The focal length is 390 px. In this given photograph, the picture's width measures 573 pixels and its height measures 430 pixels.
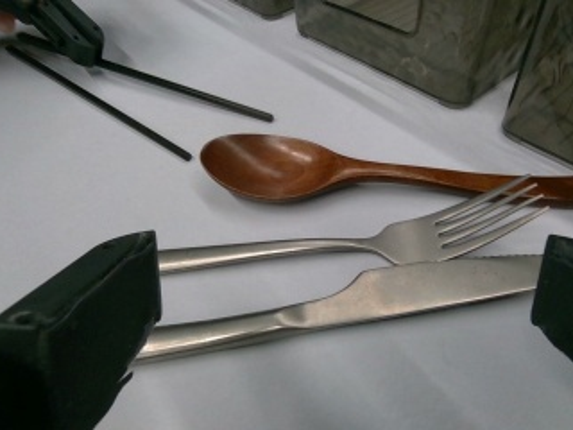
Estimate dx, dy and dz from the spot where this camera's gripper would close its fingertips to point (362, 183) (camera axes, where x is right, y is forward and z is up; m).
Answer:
(0.022, 0.073, 0.021)

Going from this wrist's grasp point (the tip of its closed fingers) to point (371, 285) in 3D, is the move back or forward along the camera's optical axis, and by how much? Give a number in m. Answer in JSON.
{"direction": "forward", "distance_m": 0.037}

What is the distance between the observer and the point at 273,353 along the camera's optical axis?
0.455 feet

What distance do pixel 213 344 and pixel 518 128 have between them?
0.172 metres

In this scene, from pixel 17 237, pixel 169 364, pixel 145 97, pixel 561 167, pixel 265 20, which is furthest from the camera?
pixel 265 20

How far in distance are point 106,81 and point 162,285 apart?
0.630 feet

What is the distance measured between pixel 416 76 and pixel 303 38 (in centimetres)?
10.5

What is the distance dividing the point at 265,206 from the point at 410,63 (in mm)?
120

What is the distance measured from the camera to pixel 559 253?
0.072m

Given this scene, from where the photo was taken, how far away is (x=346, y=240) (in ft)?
0.533

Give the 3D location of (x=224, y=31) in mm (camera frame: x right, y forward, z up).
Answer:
(-49, 314, 147)

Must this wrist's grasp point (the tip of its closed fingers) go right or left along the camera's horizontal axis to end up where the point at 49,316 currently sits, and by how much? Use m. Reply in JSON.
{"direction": "left", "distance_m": 0.048}

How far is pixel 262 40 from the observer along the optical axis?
0.295 metres

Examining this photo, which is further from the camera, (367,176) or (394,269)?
(367,176)

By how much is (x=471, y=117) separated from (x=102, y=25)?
0.325 m

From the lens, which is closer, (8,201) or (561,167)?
(561,167)

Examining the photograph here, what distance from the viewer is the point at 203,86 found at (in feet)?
0.865

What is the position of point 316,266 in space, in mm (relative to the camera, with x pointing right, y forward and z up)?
(12, 160, -21)

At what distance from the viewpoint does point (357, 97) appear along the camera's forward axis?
0.231 metres

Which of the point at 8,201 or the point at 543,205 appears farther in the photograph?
the point at 8,201

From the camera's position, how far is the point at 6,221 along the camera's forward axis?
0.205 meters

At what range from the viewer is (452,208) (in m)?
0.165

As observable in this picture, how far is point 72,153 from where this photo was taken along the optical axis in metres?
0.236

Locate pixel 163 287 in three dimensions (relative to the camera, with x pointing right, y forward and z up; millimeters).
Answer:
(-50, 164, -30)

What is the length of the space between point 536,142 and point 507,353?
0.109 meters

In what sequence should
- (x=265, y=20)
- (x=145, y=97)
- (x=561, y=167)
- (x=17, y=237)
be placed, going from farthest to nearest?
(x=265, y=20) → (x=145, y=97) → (x=17, y=237) → (x=561, y=167)

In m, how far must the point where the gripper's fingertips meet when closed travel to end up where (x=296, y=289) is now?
0.049
